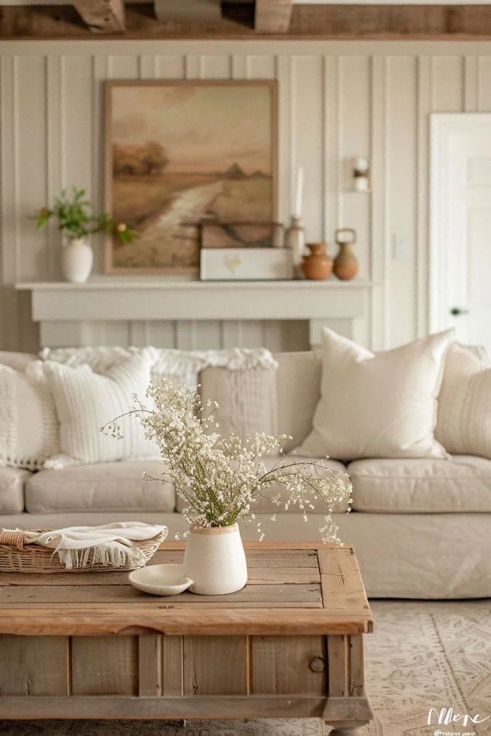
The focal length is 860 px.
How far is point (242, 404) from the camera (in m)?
3.496
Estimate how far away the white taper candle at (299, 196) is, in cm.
494.5
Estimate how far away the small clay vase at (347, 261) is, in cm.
494.5
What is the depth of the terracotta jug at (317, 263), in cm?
488.3
